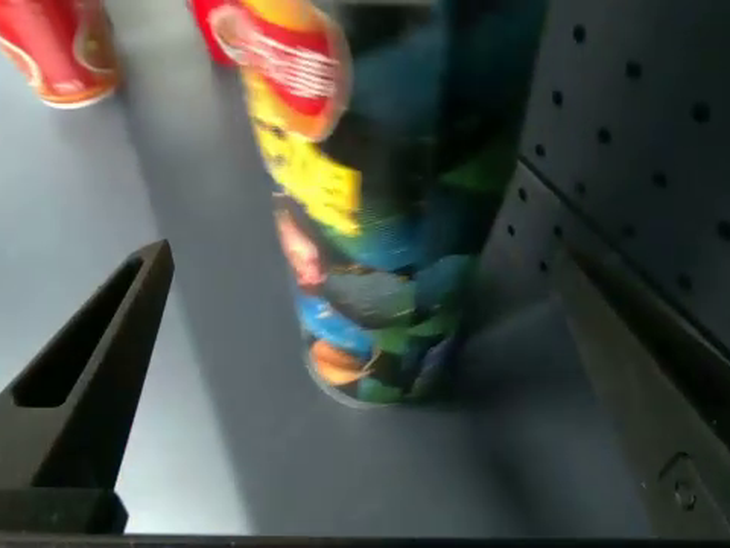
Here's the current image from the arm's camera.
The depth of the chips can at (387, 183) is 12.1 centimetres.
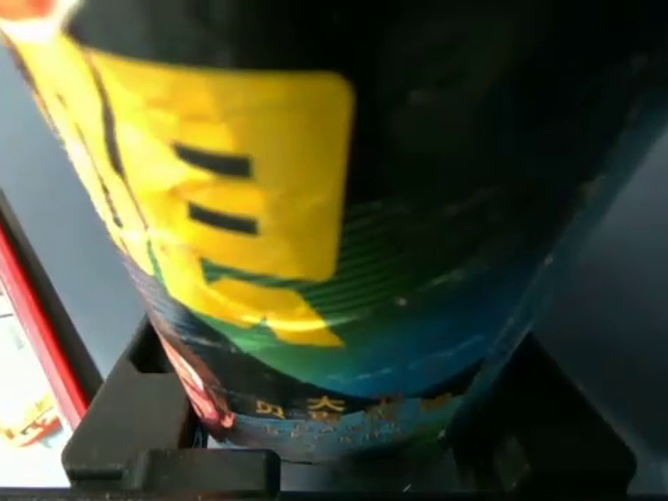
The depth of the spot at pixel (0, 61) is 31.9 centimetres.
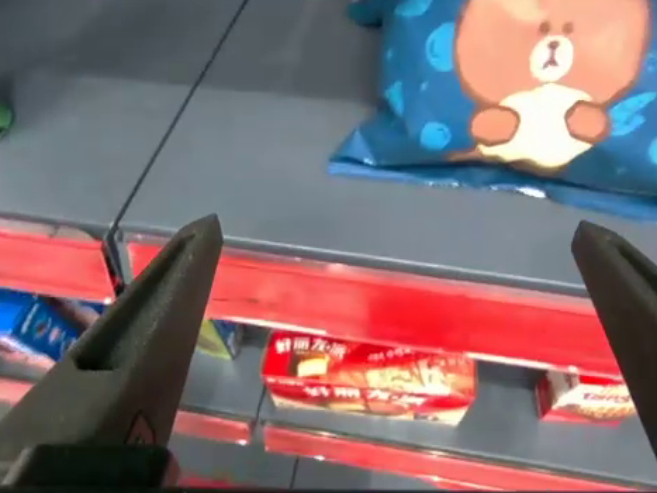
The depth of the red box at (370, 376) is 52.2 centimetres.
